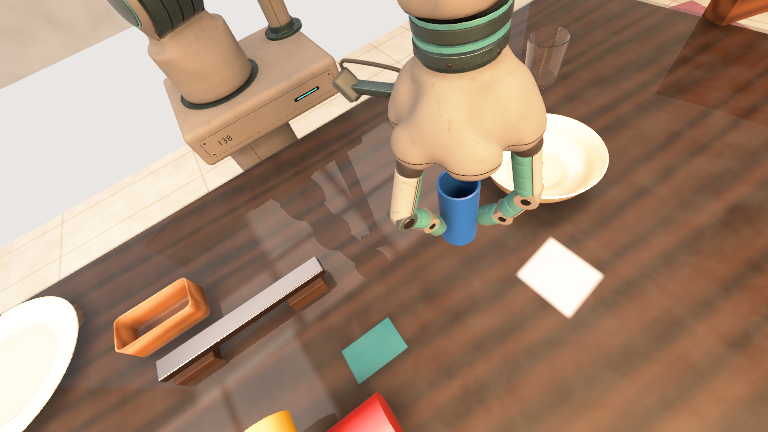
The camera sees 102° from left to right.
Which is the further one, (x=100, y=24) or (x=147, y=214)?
(x=100, y=24)

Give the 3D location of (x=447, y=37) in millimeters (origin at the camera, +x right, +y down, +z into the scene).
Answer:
(35, -97, 168)

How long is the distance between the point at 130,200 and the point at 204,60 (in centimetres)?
188.5

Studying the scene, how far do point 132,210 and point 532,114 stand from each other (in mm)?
2341

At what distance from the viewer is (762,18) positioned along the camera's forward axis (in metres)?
1.693

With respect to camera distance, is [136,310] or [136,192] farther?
[136,192]

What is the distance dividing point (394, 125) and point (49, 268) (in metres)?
2.452

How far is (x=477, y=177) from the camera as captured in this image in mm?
213

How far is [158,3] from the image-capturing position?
1.565ft

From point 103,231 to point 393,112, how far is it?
2311 mm

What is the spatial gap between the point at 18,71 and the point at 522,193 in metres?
5.524

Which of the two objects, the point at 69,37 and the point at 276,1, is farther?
the point at 69,37

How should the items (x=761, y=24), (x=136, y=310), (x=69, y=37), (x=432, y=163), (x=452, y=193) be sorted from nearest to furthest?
1. (x=432, y=163)
2. (x=452, y=193)
3. (x=136, y=310)
4. (x=761, y=24)
5. (x=69, y=37)

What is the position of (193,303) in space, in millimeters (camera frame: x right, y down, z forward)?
(-289, 133, 470)

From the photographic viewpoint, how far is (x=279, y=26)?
69.5cm

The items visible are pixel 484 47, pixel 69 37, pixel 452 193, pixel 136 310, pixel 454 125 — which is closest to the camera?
pixel 484 47

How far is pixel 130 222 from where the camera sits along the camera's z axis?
183.0 centimetres

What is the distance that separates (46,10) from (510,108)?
206.74 inches

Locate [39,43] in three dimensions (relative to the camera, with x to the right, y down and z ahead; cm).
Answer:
(-380.2, -190.4, 341.8)

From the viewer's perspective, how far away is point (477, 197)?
11.85 inches

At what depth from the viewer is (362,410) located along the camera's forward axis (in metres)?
0.342

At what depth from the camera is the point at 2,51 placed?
3313mm

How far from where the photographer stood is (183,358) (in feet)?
1.392
